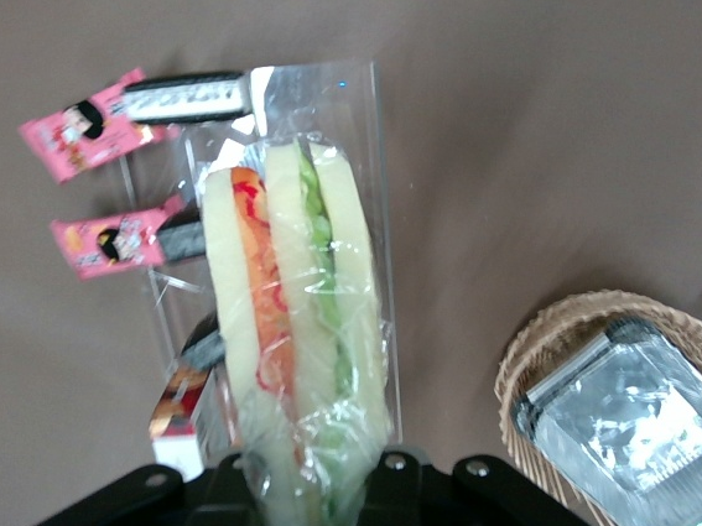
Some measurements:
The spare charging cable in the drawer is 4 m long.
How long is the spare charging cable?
4 m long
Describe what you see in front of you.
A plastic-wrapped sandwich with red and green fillings lies in the middle, over a clear plastic container, with pink wrapped items and a small box to its left. On the right, a woven basket holds a shiny silvery packet. Everything rests on a plain brownish-grey surface, and your dark gripper shows at the bottom edge.
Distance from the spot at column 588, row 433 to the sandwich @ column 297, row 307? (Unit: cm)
46.1 cm
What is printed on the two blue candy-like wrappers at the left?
Those wrappers are pink, not blue, and each shows a cartoon figure with black hair.
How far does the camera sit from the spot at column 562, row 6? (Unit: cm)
39.9 cm
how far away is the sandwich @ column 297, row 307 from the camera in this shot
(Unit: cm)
13.3 cm
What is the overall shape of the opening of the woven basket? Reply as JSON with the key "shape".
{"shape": "round"}
